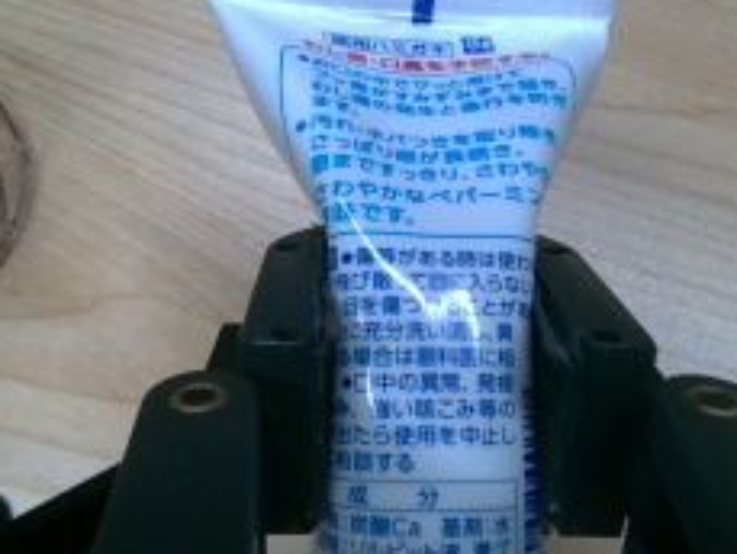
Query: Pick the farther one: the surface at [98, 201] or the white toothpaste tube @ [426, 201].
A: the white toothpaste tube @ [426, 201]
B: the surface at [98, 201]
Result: B
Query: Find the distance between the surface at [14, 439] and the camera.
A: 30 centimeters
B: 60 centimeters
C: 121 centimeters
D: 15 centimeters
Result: D
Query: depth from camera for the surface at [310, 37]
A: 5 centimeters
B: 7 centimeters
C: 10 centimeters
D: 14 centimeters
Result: C
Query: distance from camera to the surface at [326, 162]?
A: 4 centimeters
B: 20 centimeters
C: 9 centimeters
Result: C
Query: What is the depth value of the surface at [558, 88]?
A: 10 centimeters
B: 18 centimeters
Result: A
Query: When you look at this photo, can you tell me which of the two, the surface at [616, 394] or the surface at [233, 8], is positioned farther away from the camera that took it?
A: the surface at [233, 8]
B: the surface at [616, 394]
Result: A
